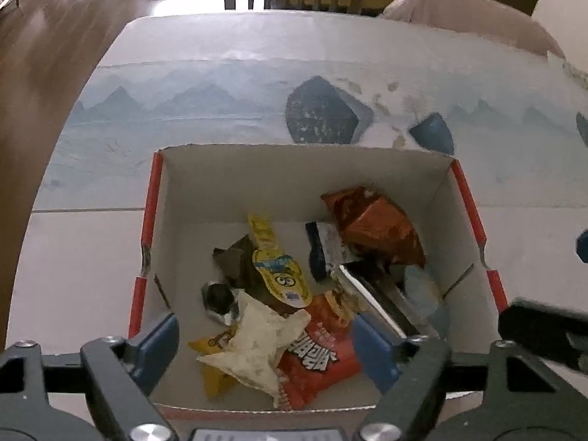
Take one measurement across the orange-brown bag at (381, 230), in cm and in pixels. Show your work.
Real span ≈ 11.0 cm
Edges: (326, 194), (425, 258)
Span in the image = √((425 - 326)² + (258 - 194)²) = 118 px
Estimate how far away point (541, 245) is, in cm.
41.6
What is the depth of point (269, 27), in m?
0.636
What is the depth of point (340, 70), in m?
0.571
